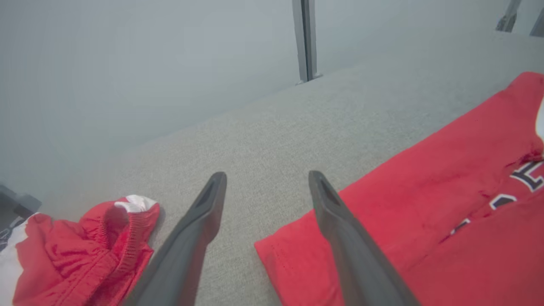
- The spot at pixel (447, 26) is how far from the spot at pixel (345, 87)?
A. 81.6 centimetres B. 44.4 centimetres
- A
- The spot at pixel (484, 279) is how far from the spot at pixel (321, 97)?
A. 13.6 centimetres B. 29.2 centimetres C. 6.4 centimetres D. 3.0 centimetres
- B
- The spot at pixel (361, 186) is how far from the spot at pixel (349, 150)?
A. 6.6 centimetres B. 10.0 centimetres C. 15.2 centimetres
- A
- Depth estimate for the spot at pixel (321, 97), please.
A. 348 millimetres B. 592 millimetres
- A
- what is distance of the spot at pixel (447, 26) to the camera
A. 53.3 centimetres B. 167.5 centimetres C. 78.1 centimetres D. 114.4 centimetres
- C
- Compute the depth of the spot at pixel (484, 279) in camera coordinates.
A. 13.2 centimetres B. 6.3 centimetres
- A
